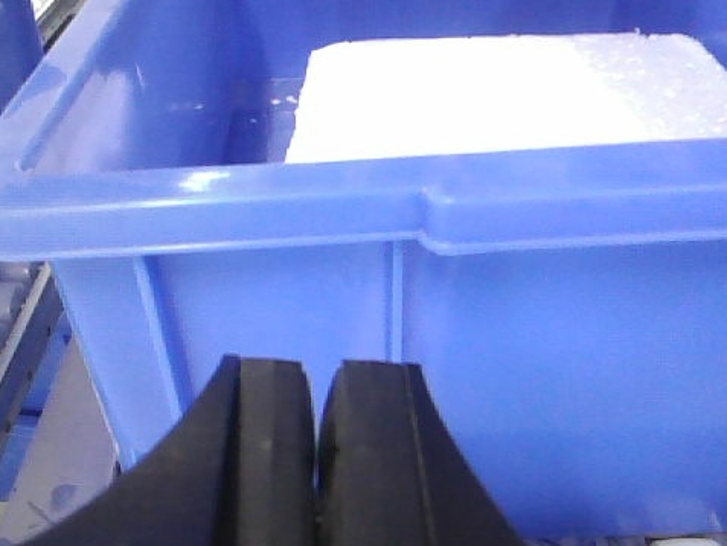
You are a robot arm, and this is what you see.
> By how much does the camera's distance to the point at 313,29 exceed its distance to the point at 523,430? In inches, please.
Something like 14.0 in.
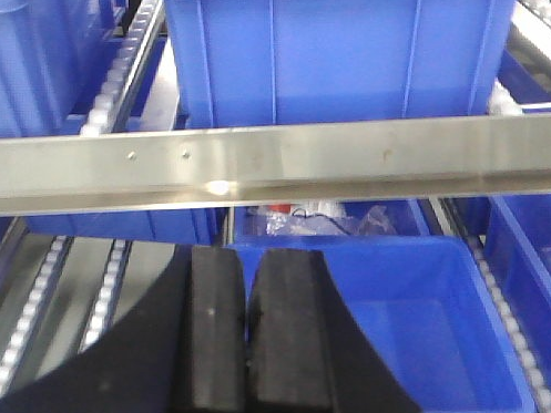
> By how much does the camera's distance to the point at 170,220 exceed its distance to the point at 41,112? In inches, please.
Something like 19.4 in.
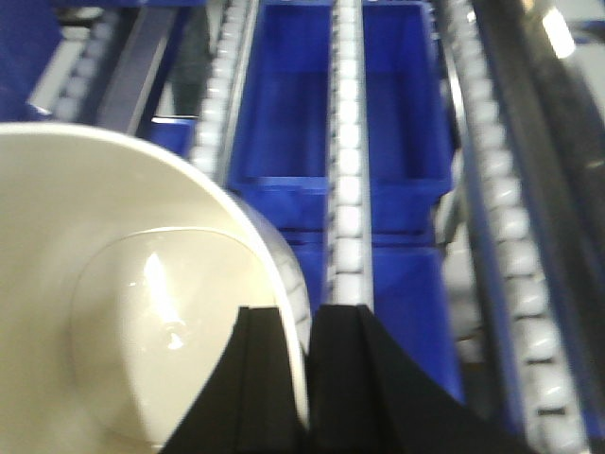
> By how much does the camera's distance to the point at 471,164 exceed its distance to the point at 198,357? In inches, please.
Something like 11.8 in.
